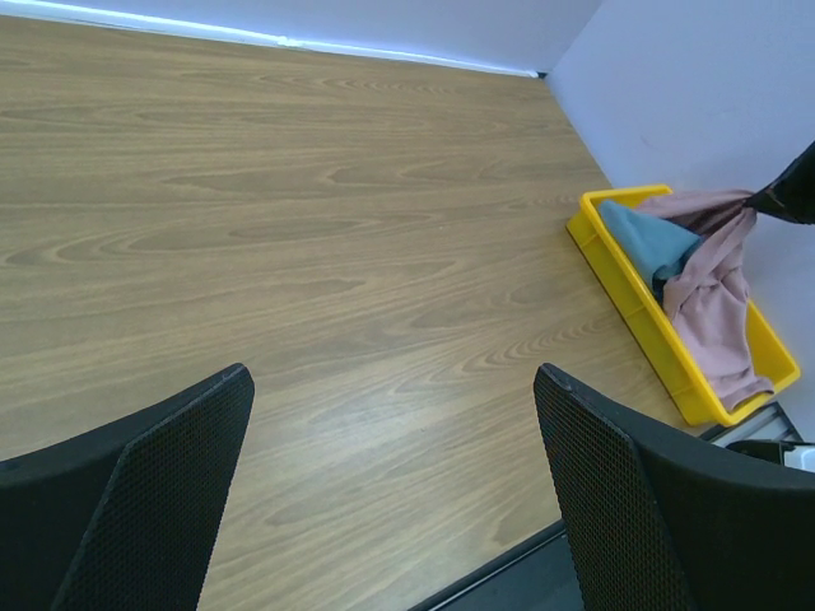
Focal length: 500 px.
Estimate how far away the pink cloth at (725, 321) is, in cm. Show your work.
Actual size ≈ 29.7 cm
Endpoints: (692, 192), (745, 398)
Apparent size = √((745 - 692)² + (398 - 192)²) = 213 px
Depth = focal length · actual size / apparent size = 500 · 29.7 / 213 = 69.7 cm
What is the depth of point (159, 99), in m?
0.564
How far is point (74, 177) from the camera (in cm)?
47.7
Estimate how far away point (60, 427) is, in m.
0.377
